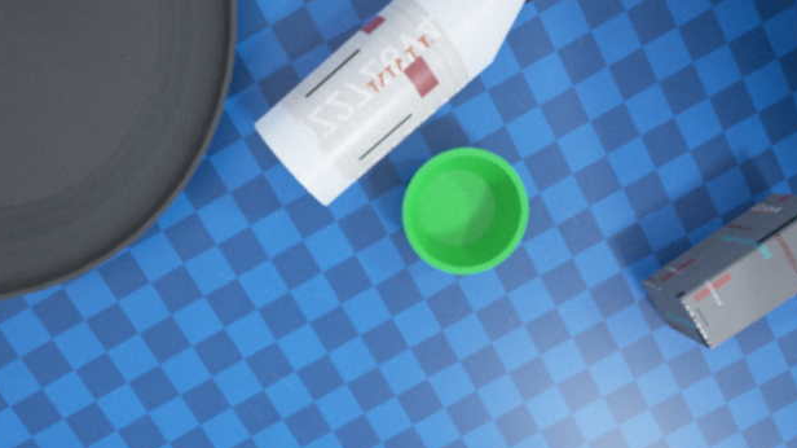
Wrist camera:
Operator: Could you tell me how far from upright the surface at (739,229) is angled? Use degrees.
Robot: 0
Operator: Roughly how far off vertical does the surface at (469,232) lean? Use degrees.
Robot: 90
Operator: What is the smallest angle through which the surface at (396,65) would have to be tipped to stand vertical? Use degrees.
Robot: 87
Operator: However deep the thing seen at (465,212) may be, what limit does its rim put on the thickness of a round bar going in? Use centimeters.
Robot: 5.2
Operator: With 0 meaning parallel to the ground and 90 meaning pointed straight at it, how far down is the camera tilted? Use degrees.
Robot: 81
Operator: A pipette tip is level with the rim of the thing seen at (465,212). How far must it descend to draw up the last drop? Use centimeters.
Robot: 1.9
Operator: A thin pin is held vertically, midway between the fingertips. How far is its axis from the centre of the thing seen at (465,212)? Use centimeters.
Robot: 6.3
